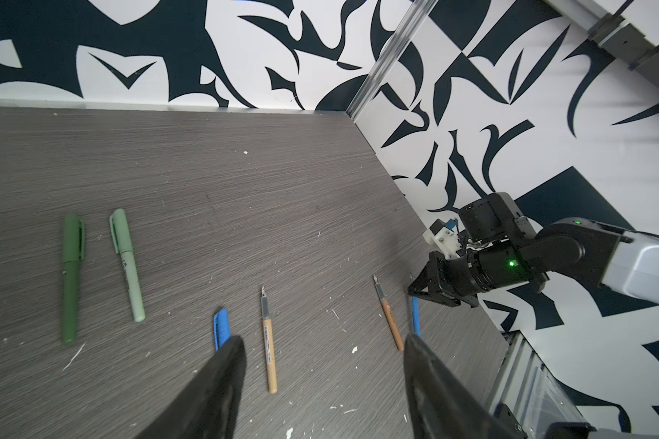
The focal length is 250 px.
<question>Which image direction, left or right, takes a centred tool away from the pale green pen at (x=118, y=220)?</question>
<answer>Right</answer>
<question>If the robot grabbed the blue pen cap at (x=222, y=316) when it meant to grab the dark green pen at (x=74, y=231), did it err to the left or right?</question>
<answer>Right</answer>
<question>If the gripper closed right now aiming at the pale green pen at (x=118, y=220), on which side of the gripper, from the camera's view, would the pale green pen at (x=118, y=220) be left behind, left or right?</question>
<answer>Left</answer>
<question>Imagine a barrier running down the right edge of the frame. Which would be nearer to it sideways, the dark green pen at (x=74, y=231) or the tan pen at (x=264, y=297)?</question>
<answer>The tan pen</answer>
